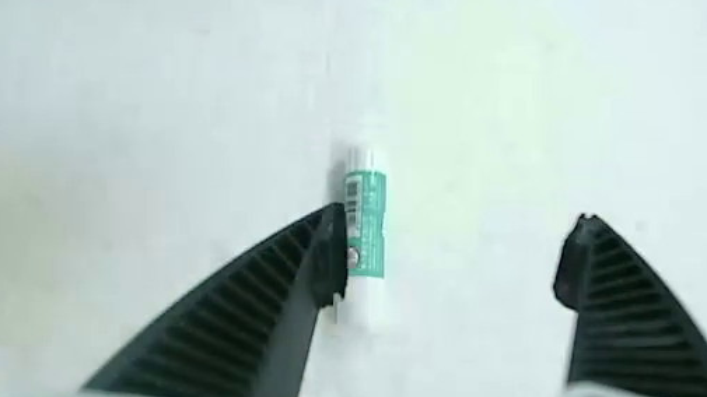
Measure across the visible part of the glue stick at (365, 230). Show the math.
Real size ≈ 8.6 cm
Endpoints: (363, 327), (367, 148)
Apparent size = √((367 - 363)² + (327 - 148)²) = 179 px
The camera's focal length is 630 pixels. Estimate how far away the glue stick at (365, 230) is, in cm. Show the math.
Depth = focal length · real size / apparent size = 630 · 8.6 / 179 = 30.3 cm
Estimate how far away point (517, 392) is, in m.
0.305
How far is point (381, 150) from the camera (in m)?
0.333
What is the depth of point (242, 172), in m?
0.311
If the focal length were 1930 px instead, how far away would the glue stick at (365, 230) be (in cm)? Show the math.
Depth = focal length · real size / apparent size = 1930 · 8.6 / 179 = 92.7 cm
